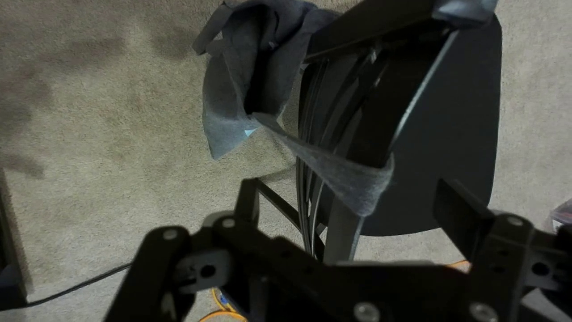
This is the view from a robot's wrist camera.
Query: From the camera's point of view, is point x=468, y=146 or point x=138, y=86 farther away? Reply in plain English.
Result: The farther one is point x=138, y=86.
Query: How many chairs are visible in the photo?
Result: There is one chair visible in the photo.
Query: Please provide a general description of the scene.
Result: A black chair with a slatted back stands on a light beige carpet, and a grey cloth hangs over its back. Dark gripper parts appear along the bottom of the view, and a thin black cable lies on the carpet at the lower left.
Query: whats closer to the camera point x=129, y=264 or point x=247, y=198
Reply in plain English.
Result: Point x=247, y=198 sits closer.
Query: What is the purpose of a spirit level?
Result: A spirit level is used to check whether a surface is perfectly horizontal or vertical.
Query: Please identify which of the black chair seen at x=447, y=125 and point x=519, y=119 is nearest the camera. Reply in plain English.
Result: The black chair seen at x=447, y=125 is nearer.
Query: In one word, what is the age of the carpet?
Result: Unknown; the age of the carpet cannot be determined from the photo.
